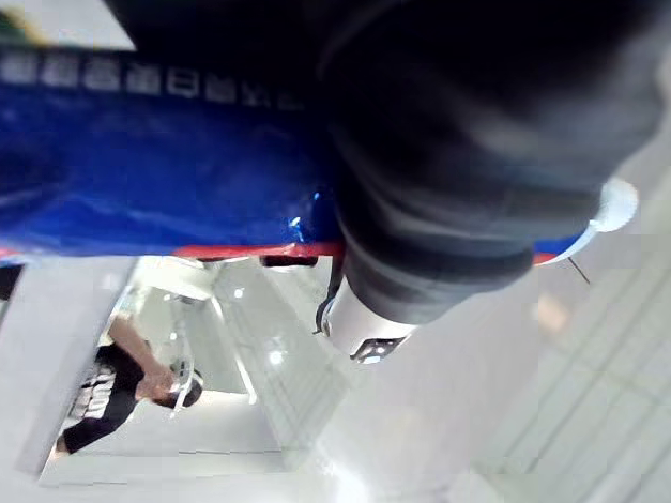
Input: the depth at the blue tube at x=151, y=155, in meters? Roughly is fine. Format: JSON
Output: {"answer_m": 0.05}
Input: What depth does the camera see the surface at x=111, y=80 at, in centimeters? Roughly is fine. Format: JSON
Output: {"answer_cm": 5}
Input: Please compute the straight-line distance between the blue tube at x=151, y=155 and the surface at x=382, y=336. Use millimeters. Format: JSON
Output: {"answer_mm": 73}
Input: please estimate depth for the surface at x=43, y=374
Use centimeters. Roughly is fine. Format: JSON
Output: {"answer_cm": 50}
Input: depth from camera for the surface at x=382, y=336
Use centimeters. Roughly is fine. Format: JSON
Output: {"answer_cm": 10}
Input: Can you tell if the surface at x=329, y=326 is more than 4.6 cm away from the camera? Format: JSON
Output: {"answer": true}
